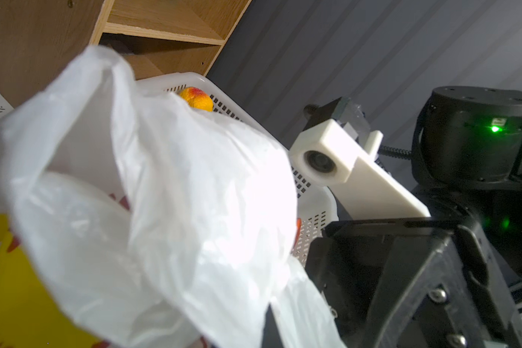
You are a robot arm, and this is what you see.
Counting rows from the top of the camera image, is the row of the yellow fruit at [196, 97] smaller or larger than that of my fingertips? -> smaller
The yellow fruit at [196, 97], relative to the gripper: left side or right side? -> left
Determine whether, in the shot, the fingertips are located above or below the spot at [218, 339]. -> above
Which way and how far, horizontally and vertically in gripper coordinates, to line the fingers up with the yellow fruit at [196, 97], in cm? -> 7.5 left / 4.0 down
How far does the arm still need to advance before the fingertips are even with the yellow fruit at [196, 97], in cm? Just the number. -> 33.9
